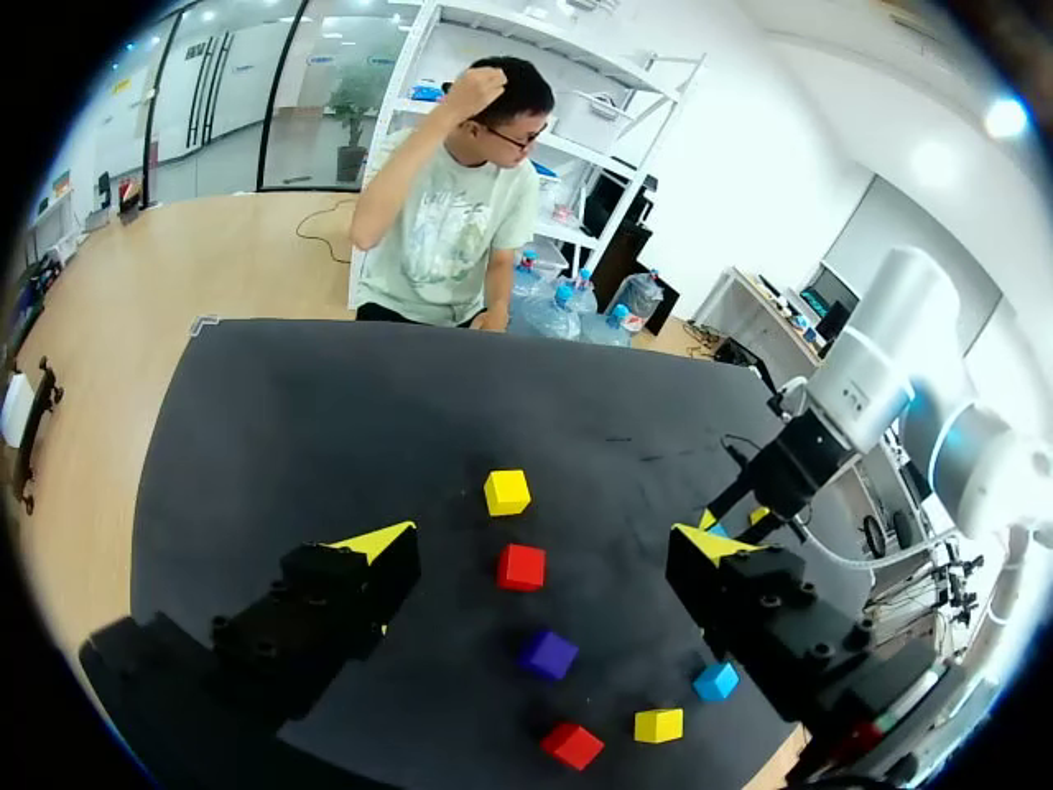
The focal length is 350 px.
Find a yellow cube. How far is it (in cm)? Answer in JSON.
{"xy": [505, 489], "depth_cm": 28.5}
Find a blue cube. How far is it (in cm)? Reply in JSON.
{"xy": [721, 673], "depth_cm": 22.2}
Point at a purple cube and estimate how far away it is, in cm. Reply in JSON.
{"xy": [550, 654], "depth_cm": 20.2}
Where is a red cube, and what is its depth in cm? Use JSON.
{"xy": [520, 568], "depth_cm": 24.4}
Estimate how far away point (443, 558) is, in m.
0.251
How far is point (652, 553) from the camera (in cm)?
33.1
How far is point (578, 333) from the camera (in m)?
1.338
